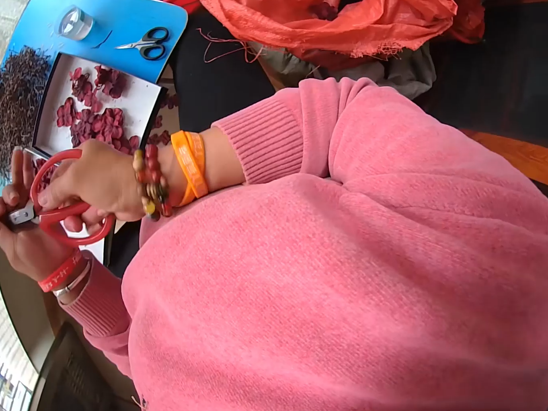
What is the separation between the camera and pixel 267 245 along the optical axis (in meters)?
0.11

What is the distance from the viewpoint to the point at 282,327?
0.336 feet

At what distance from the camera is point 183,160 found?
0.18m

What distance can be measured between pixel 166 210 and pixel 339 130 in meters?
0.16

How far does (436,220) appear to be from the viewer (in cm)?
10.0

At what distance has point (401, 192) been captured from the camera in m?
0.12

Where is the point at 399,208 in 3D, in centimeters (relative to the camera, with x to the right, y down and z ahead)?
(6.6, 0.2, 11.8)

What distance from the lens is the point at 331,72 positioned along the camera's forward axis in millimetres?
608

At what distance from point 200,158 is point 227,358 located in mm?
142

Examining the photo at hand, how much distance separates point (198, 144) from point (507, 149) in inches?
29.92

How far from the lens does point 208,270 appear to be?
0.401ft

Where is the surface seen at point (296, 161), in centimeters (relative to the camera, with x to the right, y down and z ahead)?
(2.0, -3.9, 21.7)

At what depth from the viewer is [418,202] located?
108 millimetres

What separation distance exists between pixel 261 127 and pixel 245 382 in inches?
7.24

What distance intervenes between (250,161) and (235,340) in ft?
0.44

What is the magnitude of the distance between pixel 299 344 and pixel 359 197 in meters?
0.08

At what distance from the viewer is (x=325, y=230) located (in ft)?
0.34

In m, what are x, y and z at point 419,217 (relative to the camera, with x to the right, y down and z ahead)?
(0.072, 0.006, 0.108)
